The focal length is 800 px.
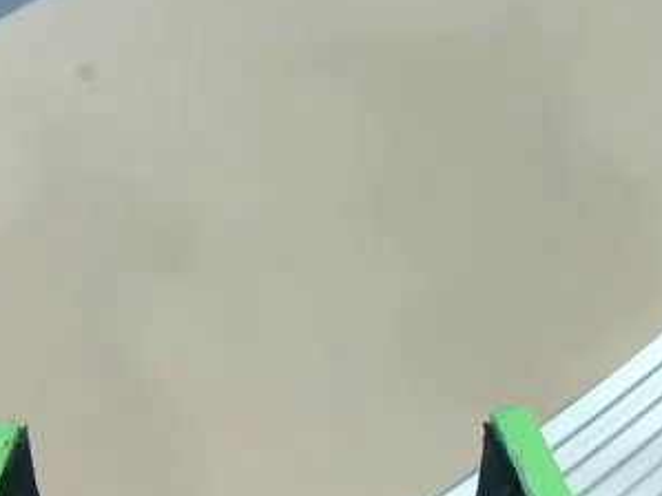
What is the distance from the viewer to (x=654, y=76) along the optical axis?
30.82 inches

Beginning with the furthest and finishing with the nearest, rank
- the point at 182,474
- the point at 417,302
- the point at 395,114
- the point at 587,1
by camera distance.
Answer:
the point at 587,1 → the point at 395,114 → the point at 417,302 → the point at 182,474

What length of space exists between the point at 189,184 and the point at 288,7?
0.681 ft

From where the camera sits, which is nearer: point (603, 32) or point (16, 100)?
point (16, 100)

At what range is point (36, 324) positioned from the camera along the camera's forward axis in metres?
0.668

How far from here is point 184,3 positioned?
0.761m

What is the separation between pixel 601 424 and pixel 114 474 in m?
0.506

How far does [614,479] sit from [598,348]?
0.200 metres

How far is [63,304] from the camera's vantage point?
67.5 cm

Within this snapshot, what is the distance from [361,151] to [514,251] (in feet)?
0.547

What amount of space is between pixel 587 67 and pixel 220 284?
1.398ft

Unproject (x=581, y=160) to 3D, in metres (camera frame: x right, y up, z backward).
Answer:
(0.243, 0.082, -0.751)

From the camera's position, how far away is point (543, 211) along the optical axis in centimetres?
73.3

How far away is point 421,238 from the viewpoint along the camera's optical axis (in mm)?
717

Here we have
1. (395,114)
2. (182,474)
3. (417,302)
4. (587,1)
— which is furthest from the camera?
(587,1)

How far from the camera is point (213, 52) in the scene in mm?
749

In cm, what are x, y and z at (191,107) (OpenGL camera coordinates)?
(-12.9, 13.1, -73.2)

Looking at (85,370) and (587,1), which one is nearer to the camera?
(85,370)

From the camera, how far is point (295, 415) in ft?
2.190

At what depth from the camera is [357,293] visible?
0.700 m

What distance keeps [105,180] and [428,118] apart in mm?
306

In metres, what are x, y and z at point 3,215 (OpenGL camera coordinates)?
(-0.298, 0.028, -0.691)
